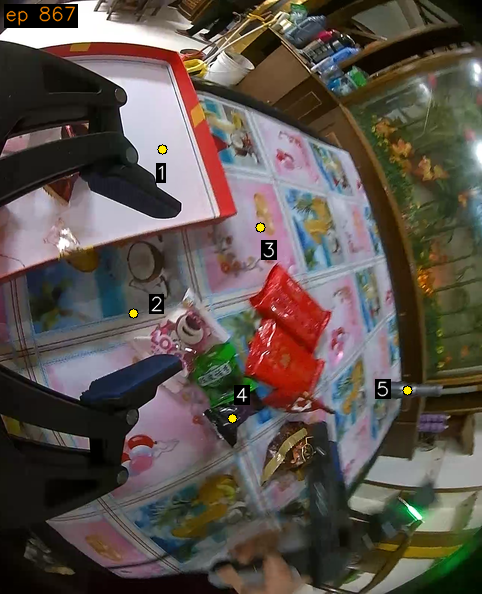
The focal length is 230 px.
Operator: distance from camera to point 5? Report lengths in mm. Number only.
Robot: 409
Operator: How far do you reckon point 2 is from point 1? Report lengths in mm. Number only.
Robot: 154
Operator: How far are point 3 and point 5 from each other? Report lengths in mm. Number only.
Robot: 534
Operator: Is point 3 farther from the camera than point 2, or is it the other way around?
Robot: point 3
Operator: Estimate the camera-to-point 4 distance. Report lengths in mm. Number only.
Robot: 170
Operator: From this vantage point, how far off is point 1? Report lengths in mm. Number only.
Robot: 182
